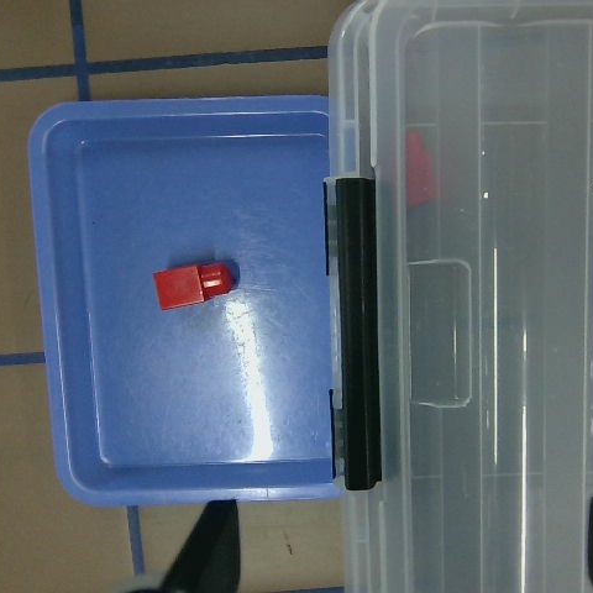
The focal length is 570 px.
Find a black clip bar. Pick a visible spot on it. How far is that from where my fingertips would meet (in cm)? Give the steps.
Where the fingertips would meet: at (416, 504), depth: about 16.0 cm
Black clip bar: at (355, 335), depth: about 32.0 cm
Ahead = object depth - fingertip depth = 32.0 - 16.0 = 16.0 cm
Right of the fingertips: about -2.3 cm
Down from the fingertips: about -3.6 cm
Total distance = sqrt(ahead^2 + right^2 + down^2) = sqrt(16.0^2 + (-2.3)^2 + (-3.6)^2) = 16.6 cm
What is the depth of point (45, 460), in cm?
49.9
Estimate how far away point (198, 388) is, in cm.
49.5
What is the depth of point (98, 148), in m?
0.474
